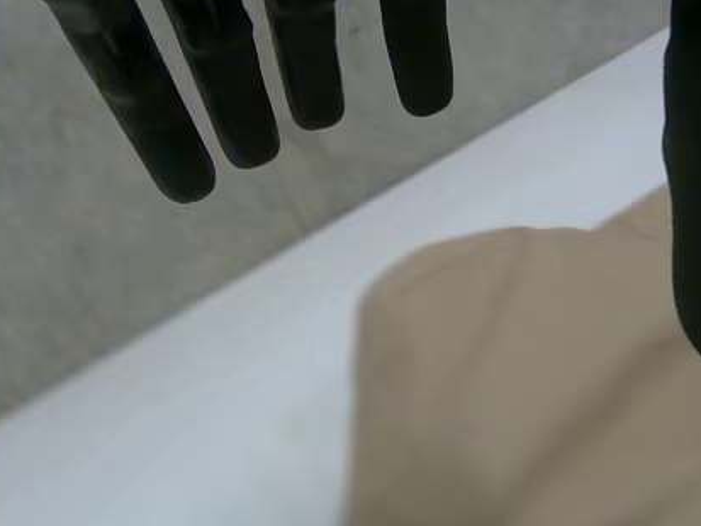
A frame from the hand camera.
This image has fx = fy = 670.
the point at (409, 184) farther than the point at (336, 314) by: 20 cm
camera-to-point at (240, 287) distance: 68 cm
the point at (352, 268) distance from viewpoint: 61 cm
camera-to-point at (97, 119) distance: 62 cm
